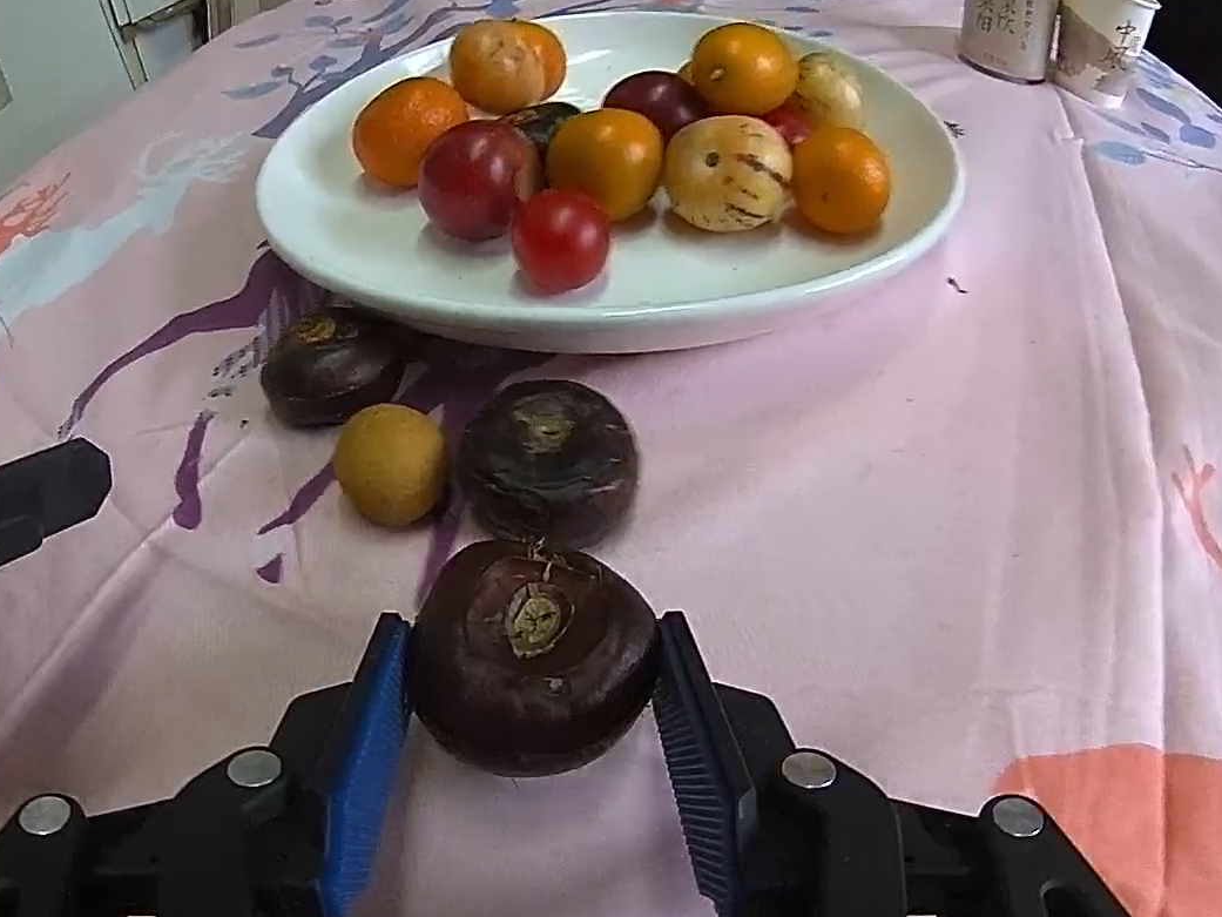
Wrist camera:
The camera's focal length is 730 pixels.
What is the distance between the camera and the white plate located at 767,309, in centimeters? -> About 15.9 centimeters from the camera.
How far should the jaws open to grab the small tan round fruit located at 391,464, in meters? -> Around 0.028 meters across.
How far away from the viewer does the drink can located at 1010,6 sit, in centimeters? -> 31.1 centimeters from the camera.
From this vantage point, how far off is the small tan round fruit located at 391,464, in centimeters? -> Close to 16.0 centimeters.
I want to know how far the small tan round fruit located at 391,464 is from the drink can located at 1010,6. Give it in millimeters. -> Roughly 452 millimeters.
